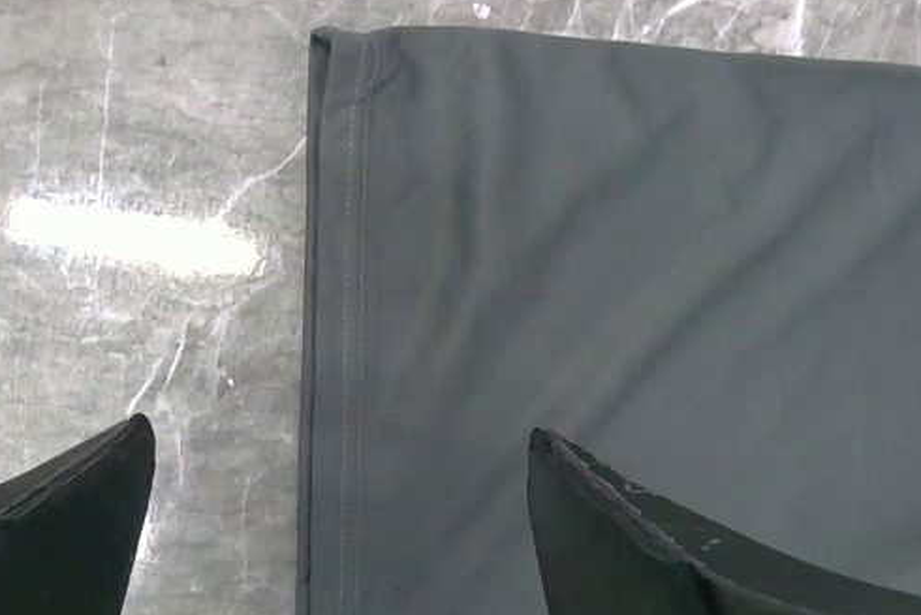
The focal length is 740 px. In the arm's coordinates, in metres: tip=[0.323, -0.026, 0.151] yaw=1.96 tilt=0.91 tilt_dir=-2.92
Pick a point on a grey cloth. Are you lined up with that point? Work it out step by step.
Grey cloth: at (681, 260)
Going straight down, the gripper lands at: (279, 402)
Gap right in the image ≈ 0.172 m
Gap up in the image ≈ 0.060 m
Image right, in the arm's axes = (cos(yaw), sin(yaw)) = (cos(1.96), sin(1.96)) = (-0.379, 0.925)
Image up, in the arm's axes = (-sin(yaw), cos(yaw)) = (-0.925, -0.379)
Move = gap right × image right + gap up × image up = 0.172 × (-0.379, 0.925) + 0.060 × (-0.925, -0.379) = (-0.121, 0.136) m
Goal = tip + move = (0.323, -0.026) + (-0.121, 0.136) = (0.202, 0.110) m
Distance to move = √((-0.121)² + 0.136²) = 0.182 m
Lined up (within 0.02 m)? 0.182 ≥ 0.02, so no
